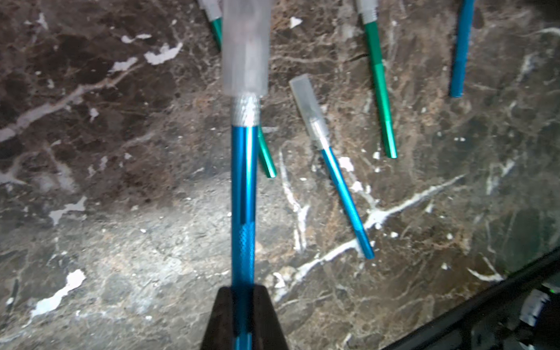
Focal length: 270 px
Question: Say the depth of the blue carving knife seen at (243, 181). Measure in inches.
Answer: 3.0 inches.

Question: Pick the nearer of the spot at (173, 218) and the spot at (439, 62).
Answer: The spot at (173, 218).

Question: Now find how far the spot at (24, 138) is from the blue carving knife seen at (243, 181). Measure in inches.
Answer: 4.9 inches.

